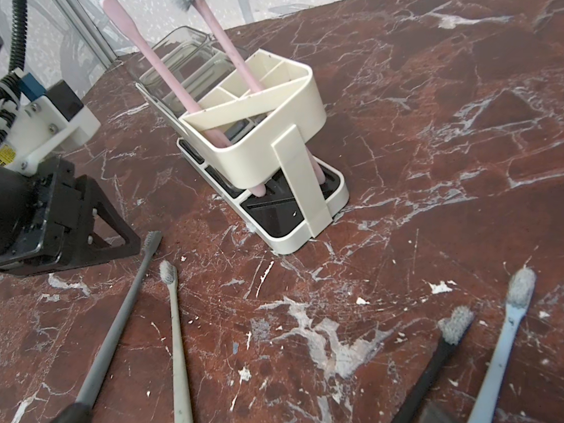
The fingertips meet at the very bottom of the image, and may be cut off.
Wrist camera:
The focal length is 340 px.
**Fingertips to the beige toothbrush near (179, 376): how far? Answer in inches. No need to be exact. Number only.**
7

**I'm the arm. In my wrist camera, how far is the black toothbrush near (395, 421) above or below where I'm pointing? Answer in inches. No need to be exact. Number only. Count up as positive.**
-3

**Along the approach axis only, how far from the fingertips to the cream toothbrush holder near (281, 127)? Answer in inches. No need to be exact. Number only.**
6

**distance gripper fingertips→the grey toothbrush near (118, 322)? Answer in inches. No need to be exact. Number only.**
10

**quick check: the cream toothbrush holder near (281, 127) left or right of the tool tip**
right

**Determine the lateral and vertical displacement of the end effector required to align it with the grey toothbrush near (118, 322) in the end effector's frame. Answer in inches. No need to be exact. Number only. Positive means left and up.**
[5, -5]

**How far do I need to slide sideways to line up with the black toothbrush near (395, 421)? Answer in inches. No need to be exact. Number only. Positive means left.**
-3

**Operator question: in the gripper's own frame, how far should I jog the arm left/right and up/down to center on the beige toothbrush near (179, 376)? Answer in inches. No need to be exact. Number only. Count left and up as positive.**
[2, -5]

